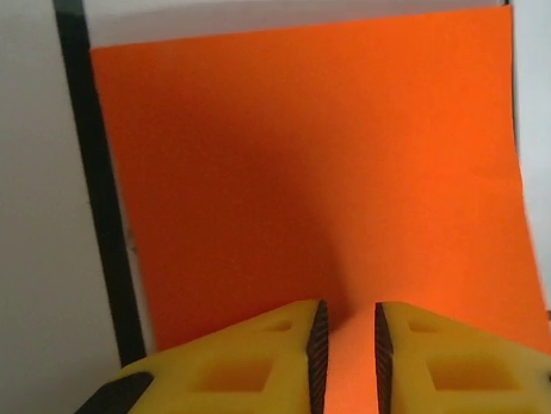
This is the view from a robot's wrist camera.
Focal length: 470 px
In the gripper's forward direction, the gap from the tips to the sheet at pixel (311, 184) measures 0.01 metres.
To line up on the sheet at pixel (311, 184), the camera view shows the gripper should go up.
